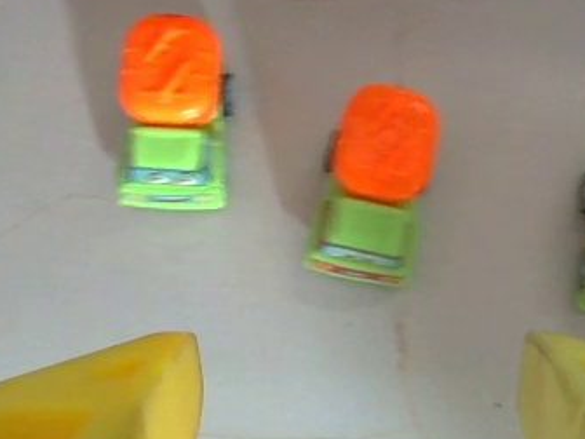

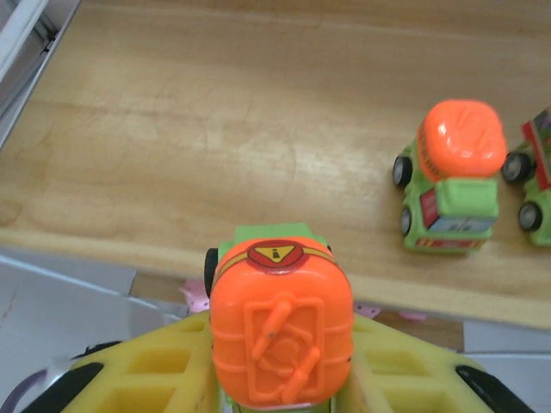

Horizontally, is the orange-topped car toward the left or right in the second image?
right
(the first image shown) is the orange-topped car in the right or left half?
right
